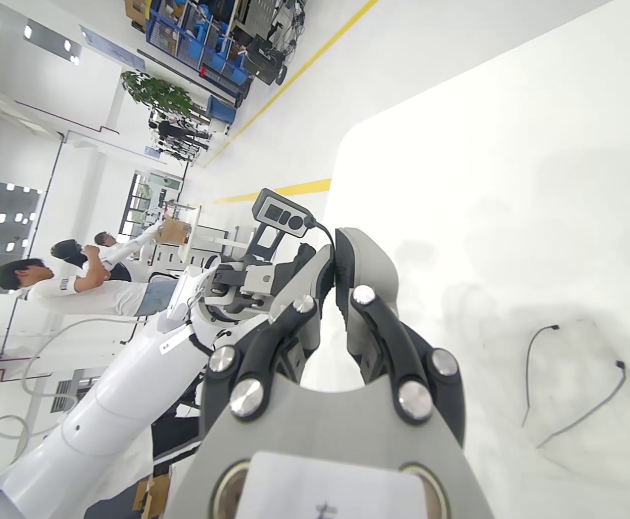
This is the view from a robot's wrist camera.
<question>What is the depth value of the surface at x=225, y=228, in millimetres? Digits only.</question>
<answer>3807</answer>
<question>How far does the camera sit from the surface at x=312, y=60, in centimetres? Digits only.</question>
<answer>231.1</answer>
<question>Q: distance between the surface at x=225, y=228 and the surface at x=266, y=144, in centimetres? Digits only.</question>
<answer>156.5</answer>
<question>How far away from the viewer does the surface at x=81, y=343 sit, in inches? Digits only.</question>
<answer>179.6</answer>
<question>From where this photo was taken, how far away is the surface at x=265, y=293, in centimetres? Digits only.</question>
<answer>17.4</answer>
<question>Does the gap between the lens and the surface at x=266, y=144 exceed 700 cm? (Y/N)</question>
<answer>N</answer>
